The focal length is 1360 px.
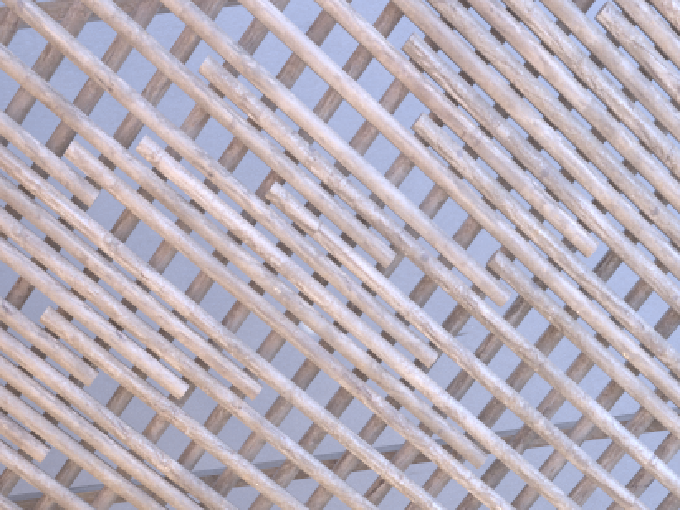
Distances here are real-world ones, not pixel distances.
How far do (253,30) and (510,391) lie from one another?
2.37ft

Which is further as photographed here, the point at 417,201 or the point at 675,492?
the point at 417,201

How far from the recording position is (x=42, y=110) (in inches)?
147

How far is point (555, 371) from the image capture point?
254 centimetres

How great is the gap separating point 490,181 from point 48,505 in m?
0.96

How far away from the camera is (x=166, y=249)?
252cm

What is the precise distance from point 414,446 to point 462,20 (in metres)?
0.68

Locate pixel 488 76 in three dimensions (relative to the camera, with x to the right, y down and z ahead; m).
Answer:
(0.25, -0.27, 2.51)

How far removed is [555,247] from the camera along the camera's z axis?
2534 mm

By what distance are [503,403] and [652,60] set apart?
592 millimetres

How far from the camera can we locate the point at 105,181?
2.45m

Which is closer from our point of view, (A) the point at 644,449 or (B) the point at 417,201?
(A) the point at 644,449

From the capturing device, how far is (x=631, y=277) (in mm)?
3761

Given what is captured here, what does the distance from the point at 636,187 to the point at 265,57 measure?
142 cm

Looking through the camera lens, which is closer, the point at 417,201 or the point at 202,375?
the point at 202,375

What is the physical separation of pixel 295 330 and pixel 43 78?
0.56 m

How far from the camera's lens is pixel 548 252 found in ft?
8.33

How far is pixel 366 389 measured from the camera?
8.23 feet

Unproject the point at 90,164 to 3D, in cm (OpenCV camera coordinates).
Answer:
(-41, -13, 244)

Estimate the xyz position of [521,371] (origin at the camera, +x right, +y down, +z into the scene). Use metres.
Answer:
(0.33, 0.20, 2.60)

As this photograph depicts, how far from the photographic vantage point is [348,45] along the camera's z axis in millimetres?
3737
